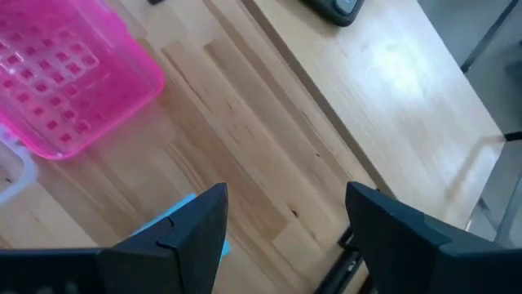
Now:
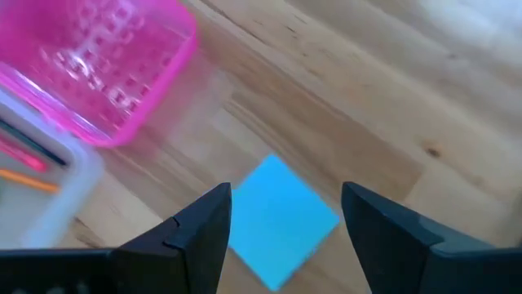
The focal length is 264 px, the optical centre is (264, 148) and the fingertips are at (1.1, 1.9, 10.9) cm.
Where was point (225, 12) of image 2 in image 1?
[185, 76]
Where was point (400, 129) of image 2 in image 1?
[280, 193]
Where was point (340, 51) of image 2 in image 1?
[257, 131]
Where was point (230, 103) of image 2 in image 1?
[170, 147]
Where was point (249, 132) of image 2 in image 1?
[180, 173]
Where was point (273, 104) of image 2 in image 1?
[203, 157]
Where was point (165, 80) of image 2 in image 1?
[125, 117]
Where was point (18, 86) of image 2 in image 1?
out of view
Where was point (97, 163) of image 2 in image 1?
[32, 172]
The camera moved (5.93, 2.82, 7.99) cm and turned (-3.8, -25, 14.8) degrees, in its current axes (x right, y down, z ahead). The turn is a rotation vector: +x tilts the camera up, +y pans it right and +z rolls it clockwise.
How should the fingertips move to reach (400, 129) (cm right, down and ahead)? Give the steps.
Match in image 1: (280, 193)
Lens distortion: small
Corrected for the turn = (280, 193) rotated by (3.8, 25, -14.8) degrees = (416, 158)
Disparity in y = 158 - 129 = 29 px
Pixels from centre = 158 - 148 = 10 px
Depth = (focal length * move down - pixels from centre * move ahead) / disparity = (264 * 2.82 - 10 * 7.99) / 29 = (744.48 - 79.9) / 29 = 664.58 / 29 = 22.9 cm
Right of the camera = (x - centre x) * depth / focal length = (400 - 264) * 22.9 / 264 = 11.8 cm
Down from the camera = (y - centre y) * depth / focal length = (129 - 148) * 22.9 / 264 = -1.6 cm
Offset = (right, down, depth) - fingertips = (11.8, -1.6, 22.9) - (1.1, 1.9, 10.9) = (10.7, -3.5, 12.0) cm
Between the fingers? no
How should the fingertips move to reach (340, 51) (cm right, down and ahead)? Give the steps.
Match in image 1: (257, 131)
Lens distortion: small
Corrected for the turn = (257, 131) rotated by (3.8, 25, -14.8) degrees = (370, 98)
Disparity in y = 98 - 51 = 47 px
Pixels from centre = 98 - 148 = -50 px
Depth = (focal length * move down - pixels from centre * move ahead) / disparity = (264 * 2.82 - (-50) * 7.99) / 47 = (744.48 - (-399.5)) / 47 = 1143.98 / 47 = 24.3 cm
Right of the camera = (x - centre x) * depth / focal length = (340 - 264) * 24.3 / 264 = 7.0 cm
Down from the camera = (y - centre y) * depth / focal length = (51 - 148) * 24.3 / 264 = -8.9 cm
Offset = (right, down, depth) - fingertips = (7.0, -8.9, 24.3) - (1.1, 1.9, 10.9) = (5.9, -10.8, 13.4) cm
Between the fingers? no
